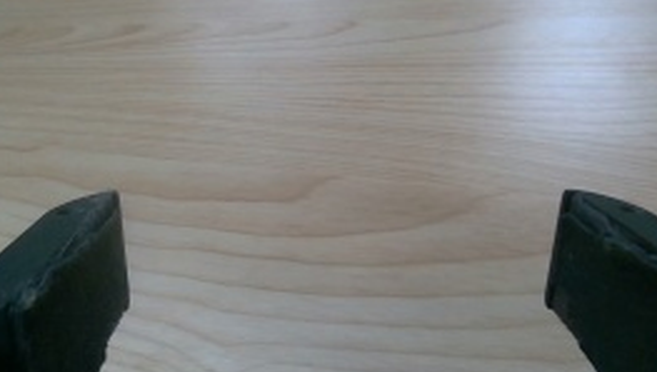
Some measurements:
Along the viewing direction, how far away is the spot at 93,305? Answer in millimeters. Format: JSON

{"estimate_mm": 82}

Which one is farther, camera-wise: the spot at 465,8 or the spot at 196,275? Format: JSON

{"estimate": "spot at 465,8"}

Estimate how far from the lens the spot at 258,230 is. Answer in millimeters. Format: JSON

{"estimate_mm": 176}

How long would a straight line from the spot at 258,230 to the spot at 465,8 be? Answer in millimeters. Format: JSON

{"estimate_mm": 140}

Need depth of the spot at 450,225 from the camera. Answer in millimeters. Format: JSON

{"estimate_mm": 165}

Checking: how far is the spot at 53,195 from my camera right now? Answer in millimeters. Format: JSON

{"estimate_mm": 205}

